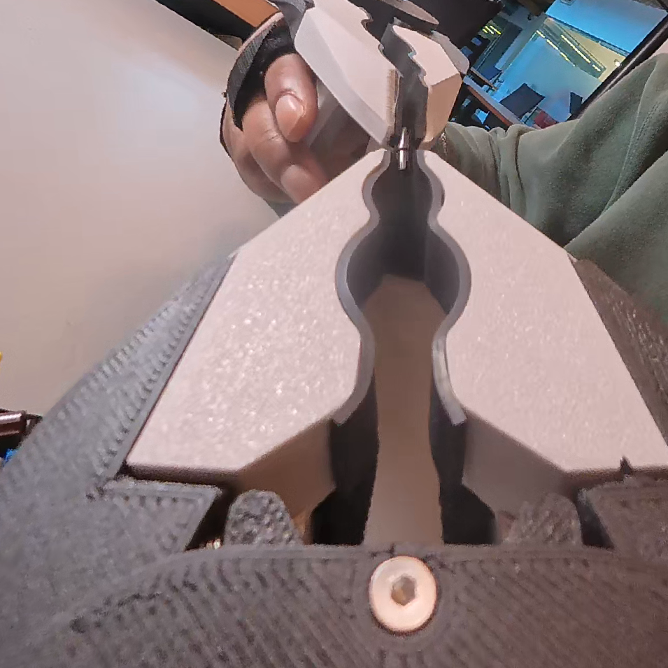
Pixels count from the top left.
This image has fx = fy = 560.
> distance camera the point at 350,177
0.114 m
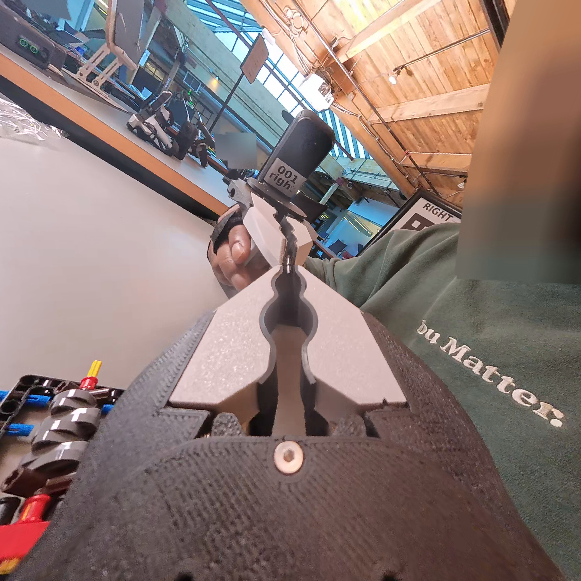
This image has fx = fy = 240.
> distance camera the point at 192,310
0.285 m
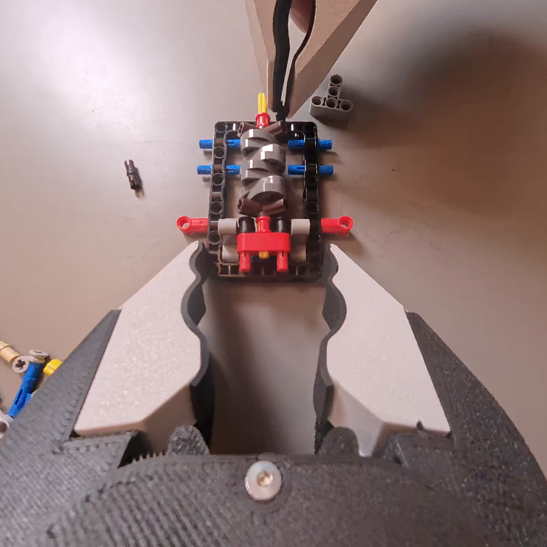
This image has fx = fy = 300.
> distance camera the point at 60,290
0.149 m
